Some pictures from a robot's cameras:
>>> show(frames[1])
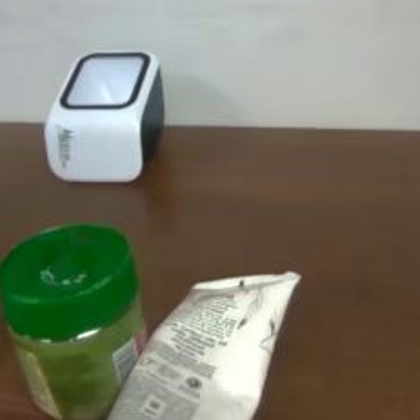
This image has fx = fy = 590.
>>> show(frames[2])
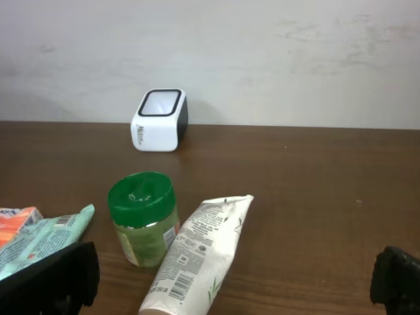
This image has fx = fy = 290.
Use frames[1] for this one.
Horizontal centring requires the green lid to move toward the right.
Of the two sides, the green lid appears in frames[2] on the left.
